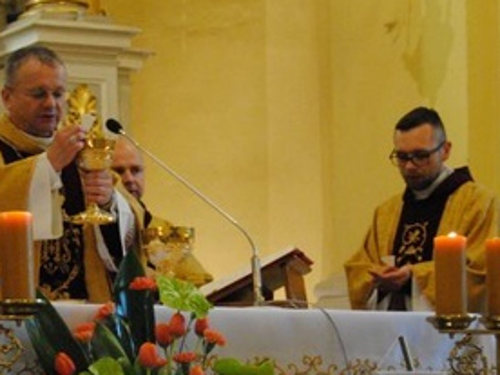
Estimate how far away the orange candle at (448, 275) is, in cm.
451.2
